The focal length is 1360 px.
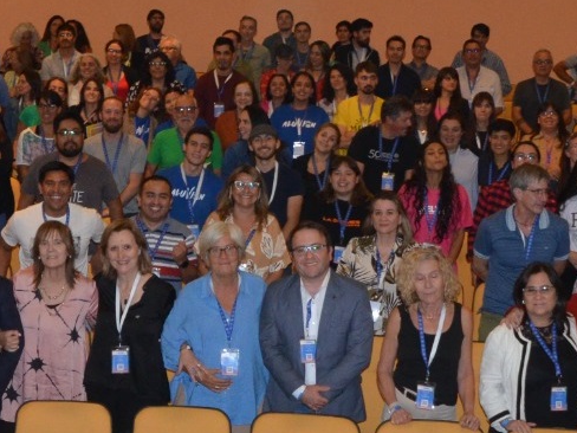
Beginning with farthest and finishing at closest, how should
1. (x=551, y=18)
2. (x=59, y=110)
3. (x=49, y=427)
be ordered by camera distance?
(x=551, y=18)
(x=59, y=110)
(x=49, y=427)

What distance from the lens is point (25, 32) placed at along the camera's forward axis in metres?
10.2

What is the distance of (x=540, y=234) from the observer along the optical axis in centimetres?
624

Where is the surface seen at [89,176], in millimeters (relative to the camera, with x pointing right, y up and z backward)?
(-1005, 199, -6816)

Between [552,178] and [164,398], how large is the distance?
2879 mm

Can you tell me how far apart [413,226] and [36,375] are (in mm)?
2252

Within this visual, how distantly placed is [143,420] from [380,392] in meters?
0.95

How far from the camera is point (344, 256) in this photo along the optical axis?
6.16 meters

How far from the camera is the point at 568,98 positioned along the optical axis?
32.9ft

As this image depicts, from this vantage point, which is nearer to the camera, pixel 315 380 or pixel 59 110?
pixel 315 380

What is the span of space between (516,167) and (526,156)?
0.58 m

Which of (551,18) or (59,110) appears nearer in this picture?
(59,110)

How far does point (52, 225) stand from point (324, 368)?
121cm

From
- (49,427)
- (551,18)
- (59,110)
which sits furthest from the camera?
(551,18)

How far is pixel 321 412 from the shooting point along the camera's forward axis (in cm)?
537

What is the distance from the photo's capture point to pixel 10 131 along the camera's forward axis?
8.42 meters

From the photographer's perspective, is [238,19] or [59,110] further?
[238,19]

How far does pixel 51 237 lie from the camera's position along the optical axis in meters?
5.32

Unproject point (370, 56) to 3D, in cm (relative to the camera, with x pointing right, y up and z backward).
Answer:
(62, 122, -1032)

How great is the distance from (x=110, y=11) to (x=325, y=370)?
800cm

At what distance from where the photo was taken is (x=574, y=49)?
41.9ft

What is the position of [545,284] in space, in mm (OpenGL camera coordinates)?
(955, -253, -5056)

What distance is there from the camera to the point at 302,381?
5.32 metres
